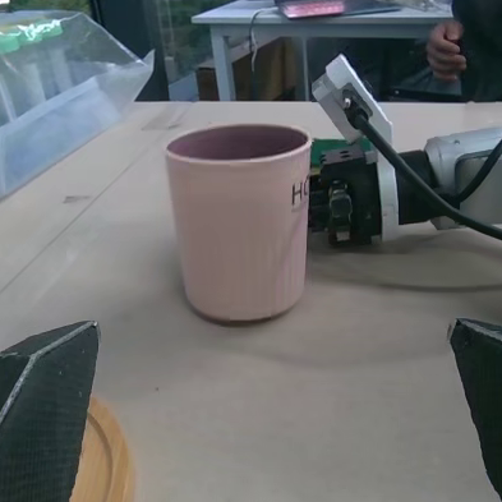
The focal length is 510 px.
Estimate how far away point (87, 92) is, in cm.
58.9
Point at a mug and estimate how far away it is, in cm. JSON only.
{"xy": [242, 220], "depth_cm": 26.3}
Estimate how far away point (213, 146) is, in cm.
30.2
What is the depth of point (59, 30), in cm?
54.1
